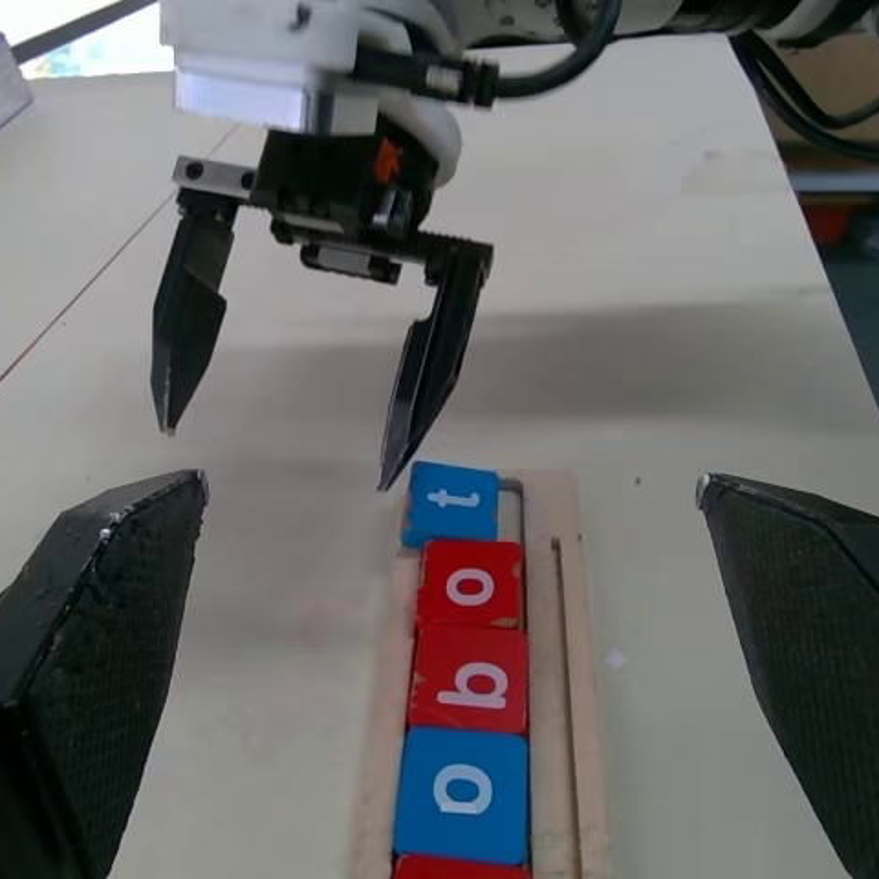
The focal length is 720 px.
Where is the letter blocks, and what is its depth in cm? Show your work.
Pixel: (469, 651)
Opposite edges: (412, 674), (529, 683)
Apparent size = √((529 − 412)² + (683 − 674)²) = 117 px
Physical size ≈ 3.2 cm
Distance from the camera = focal length × physical size / apparent size = 720 × 3.2 / 117 = 19.7 cm
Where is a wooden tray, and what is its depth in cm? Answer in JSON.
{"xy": [577, 605], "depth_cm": 21.5}
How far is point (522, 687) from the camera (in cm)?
19.5
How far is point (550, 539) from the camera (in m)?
0.235
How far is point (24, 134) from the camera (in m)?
0.582
